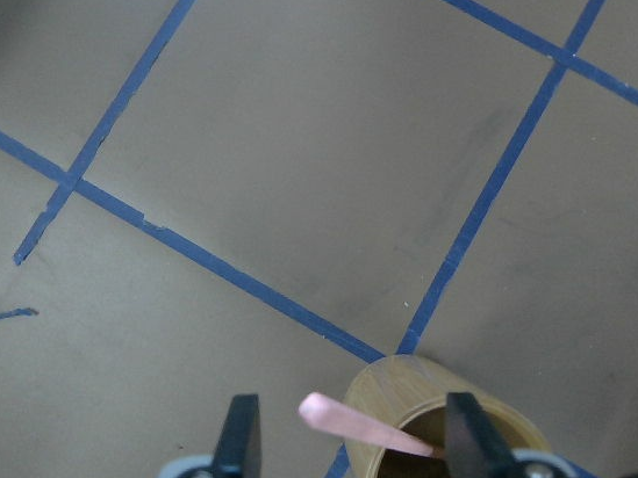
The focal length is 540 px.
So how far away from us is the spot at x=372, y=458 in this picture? 0.223 meters
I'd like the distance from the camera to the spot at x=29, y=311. 0.346 meters
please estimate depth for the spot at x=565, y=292 0.351 meters
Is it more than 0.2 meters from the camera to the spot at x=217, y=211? yes
